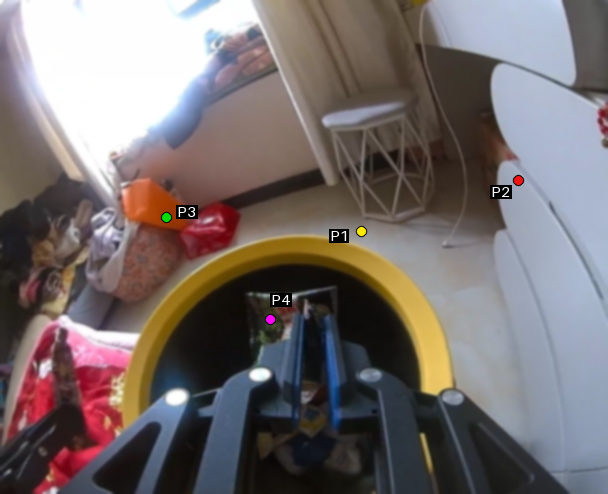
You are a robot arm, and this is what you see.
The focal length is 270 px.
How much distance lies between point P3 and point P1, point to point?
My estimate is 1.074 m.
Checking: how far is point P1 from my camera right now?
1.039 m, roughly.
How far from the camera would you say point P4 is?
The camera is 0.145 m from point P4.
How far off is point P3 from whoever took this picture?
1.384 m.
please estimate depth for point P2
0.363 m from the camera.
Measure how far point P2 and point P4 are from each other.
0.492 m or so.
